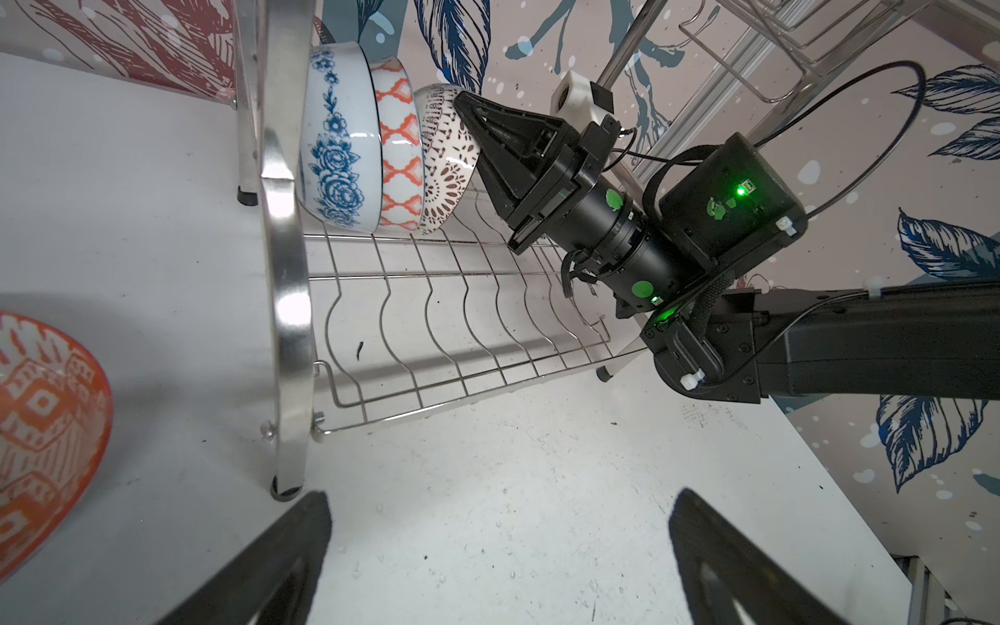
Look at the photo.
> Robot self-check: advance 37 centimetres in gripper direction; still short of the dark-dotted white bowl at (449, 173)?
nope
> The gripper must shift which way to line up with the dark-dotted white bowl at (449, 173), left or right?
left
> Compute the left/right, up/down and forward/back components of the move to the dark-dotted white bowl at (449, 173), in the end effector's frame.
3.0 centimetres left, then 5.4 centimetres up, then 19.7 centimetres forward
